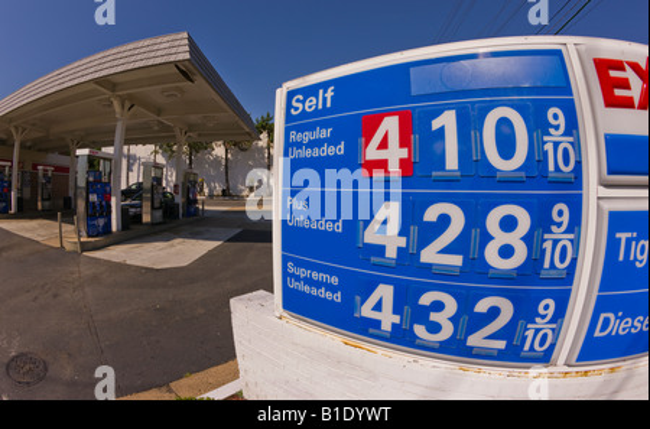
Quick one: is the blue gas price sign at (435, 202) under 4.6 m wide? Return a boolean.
Answer: True
camera to the blue gas price sign at (435, 202) distance pls
(Unit: m) Number only.
Answer: 1.87
